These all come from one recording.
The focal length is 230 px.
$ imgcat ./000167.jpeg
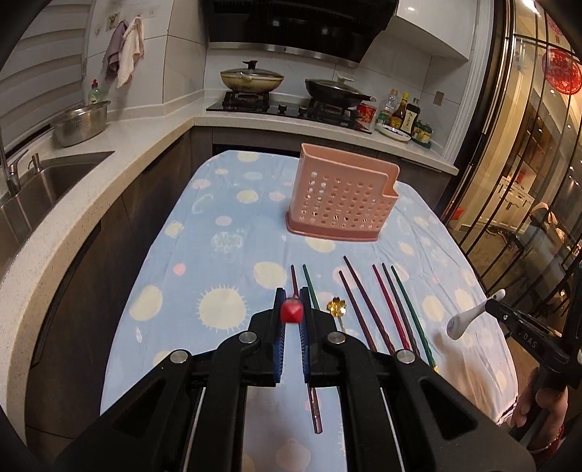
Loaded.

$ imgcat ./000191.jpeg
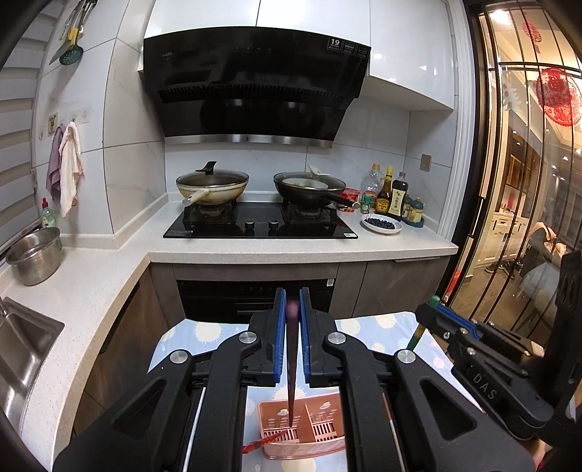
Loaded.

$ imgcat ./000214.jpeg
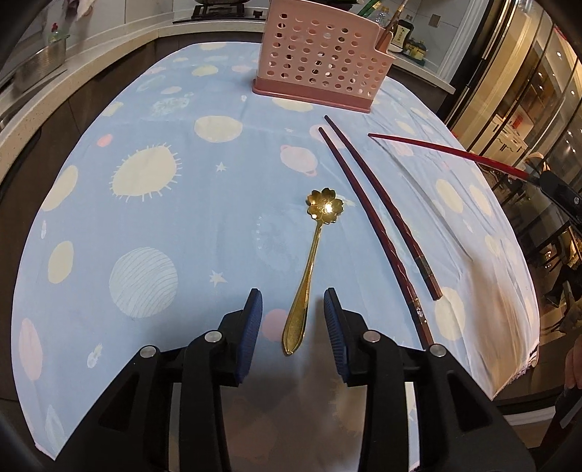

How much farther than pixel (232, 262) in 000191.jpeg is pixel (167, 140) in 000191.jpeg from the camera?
26.2 cm.

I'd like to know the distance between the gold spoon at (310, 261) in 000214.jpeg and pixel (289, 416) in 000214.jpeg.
9.8 cm.

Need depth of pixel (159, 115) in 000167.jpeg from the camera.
70.2 cm.

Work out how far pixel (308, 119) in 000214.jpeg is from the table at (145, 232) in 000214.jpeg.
21.3 cm.

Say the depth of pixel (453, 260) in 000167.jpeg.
43.5 cm.

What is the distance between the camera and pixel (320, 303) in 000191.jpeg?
87.9 cm.

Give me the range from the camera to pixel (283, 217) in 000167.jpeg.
42.8 cm.

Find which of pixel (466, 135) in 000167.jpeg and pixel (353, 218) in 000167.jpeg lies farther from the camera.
Pixel (466, 135) in 000167.jpeg.

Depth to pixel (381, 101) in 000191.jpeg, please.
106.9 cm.

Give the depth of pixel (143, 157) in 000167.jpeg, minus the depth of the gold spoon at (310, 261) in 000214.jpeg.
29.1 cm.

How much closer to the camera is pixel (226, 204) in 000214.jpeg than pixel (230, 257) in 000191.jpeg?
55.1 cm.

